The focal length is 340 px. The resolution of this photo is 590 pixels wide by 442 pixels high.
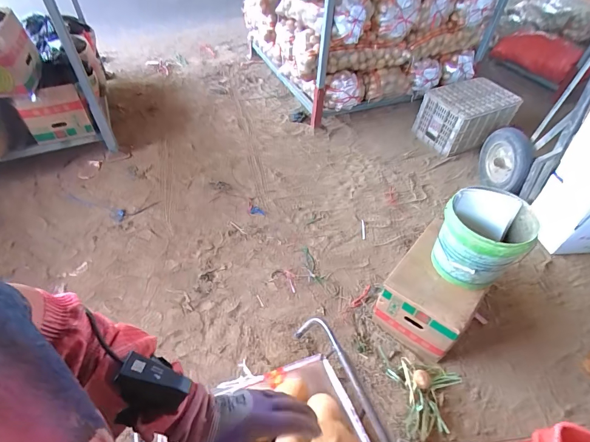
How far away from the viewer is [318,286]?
1.36 meters

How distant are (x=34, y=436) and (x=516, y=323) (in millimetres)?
1450

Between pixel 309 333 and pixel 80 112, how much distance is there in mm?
1357

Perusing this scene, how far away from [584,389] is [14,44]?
7.653 feet

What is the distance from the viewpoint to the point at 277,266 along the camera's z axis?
1.42 m

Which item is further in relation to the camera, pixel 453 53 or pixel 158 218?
pixel 453 53

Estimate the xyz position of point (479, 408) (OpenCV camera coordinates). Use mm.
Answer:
(578, 589, 1068)

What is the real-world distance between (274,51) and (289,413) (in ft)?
6.92

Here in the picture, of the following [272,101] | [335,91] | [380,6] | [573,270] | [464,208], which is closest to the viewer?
[464,208]

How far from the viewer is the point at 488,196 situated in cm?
102.0

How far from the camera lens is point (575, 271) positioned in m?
1.35

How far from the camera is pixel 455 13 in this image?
162.7cm

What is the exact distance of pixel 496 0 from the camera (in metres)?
1.57

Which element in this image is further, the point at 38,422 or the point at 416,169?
the point at 416,169

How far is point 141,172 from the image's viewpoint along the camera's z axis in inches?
65.82

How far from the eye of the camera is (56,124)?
1.46m

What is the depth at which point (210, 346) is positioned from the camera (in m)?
1.20

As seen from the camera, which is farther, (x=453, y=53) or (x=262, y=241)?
(x=453, y=53)

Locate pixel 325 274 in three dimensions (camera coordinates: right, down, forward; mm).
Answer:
(123, 221, 1398)

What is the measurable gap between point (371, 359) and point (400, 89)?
1.41 meters

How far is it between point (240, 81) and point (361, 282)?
5.002ft

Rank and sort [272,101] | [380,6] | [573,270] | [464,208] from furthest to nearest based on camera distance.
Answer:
[272,101], [380,6], [573,270], [464,208]

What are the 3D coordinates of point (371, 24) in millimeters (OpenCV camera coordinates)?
(334, -861, 1492)
